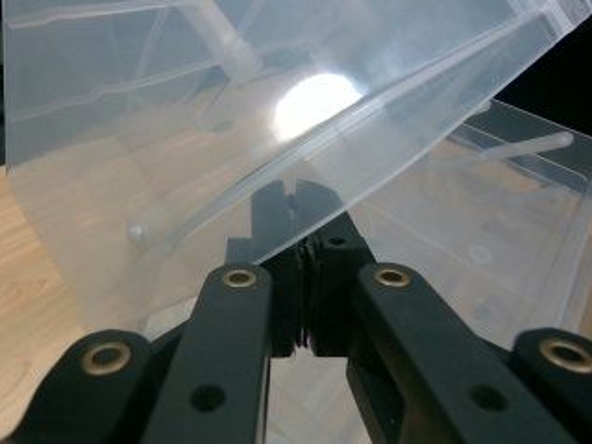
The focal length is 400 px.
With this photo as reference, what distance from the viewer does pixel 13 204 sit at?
38.5 centimetres

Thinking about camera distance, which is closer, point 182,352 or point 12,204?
point 182,352

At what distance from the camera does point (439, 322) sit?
6.7 centimetres

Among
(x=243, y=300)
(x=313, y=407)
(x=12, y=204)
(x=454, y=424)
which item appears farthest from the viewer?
(x=12, y=204)

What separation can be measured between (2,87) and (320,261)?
7.147 ft

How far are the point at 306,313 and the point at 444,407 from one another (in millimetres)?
48

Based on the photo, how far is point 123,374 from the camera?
0.178 ft

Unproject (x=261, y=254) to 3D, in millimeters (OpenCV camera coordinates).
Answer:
(-8, 8, 96)

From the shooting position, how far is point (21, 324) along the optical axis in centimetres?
29.7

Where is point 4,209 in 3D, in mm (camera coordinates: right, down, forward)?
(-293, -12, 378)

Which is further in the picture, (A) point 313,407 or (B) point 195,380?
(A) point 313,407

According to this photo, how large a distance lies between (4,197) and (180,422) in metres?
0.45

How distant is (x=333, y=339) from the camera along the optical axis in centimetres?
9.4

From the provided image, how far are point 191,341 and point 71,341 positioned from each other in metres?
0.29

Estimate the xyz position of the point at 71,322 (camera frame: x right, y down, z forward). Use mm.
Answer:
(-181, 81, 307)

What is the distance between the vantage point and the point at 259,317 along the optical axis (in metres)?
0.07

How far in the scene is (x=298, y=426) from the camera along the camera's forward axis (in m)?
0.28

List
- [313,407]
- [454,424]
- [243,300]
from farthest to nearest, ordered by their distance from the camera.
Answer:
[313,407] → [243,300] → [454,424]

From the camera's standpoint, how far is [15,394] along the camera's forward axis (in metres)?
0.26

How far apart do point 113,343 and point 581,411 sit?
0.212ft

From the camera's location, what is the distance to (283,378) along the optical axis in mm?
304

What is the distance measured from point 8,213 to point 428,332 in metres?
0.44

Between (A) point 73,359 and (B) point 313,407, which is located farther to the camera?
(B) point 313,407
